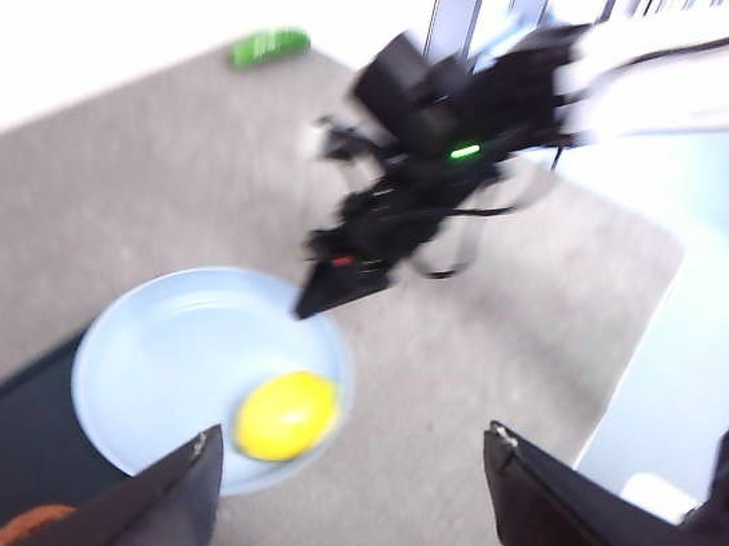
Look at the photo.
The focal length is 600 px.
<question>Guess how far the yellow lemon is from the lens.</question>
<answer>0.505 meters, roughly.</answer>
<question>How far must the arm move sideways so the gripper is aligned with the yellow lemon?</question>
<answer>Around 0.059 meters to the left.</answer>
